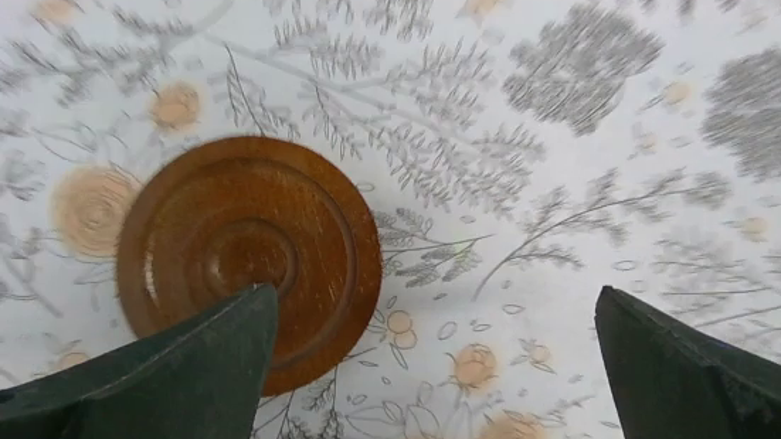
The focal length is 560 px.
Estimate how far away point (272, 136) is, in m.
0.243
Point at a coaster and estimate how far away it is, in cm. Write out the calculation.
Position in the image: (247, 210)
Opposite edges: (135, 201), (372, 311)
Size in pixels = √((372 − 135)² + (311 − 201)²) = 261 px
Real size ≈ 10.8 cm
Depth = focal length × real size / size in pixels = 560 × 10.8 / 261 = 23.2 cm
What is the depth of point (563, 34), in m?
0.254
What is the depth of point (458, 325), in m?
0.246
